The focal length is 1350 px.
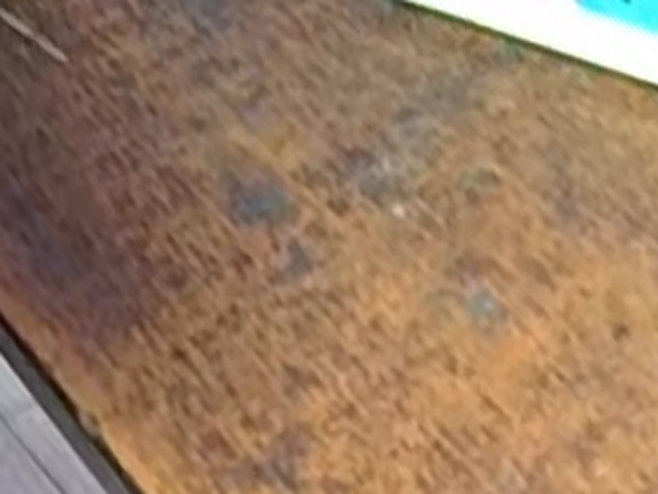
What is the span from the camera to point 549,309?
24.1cm

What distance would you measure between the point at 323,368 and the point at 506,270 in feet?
0.13

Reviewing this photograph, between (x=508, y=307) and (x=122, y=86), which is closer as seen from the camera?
(x=508, y=307)

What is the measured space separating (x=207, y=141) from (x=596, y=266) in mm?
88

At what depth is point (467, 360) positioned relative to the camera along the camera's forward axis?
0.770ft

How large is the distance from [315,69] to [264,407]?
0.09m

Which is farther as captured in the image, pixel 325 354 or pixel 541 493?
pixel 325 354

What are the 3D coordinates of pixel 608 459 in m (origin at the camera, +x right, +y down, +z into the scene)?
(0.045, 0.034, 0.216)

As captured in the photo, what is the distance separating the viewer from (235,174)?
0.908 feet

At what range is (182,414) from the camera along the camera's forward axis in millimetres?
234

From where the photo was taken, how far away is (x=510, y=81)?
289 mm

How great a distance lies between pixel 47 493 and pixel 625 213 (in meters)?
1.10

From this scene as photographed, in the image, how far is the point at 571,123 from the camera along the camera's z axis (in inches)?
10.87

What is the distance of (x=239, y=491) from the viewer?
22.2cm

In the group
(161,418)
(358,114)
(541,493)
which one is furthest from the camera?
(358,114)

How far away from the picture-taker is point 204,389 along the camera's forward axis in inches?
9.34

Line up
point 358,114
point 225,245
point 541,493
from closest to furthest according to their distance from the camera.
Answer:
point 541,493
point 225,245
point 358,114

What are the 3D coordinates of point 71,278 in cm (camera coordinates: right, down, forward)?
(-4.9, 0.6, 26.2)

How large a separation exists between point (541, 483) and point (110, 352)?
82mm

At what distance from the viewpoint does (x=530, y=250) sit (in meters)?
0.25

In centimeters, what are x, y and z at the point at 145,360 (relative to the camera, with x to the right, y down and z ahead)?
(-3.2, 2.0, 24.4)

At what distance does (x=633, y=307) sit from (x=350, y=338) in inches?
2.00

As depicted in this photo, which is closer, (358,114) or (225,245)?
(225,245)
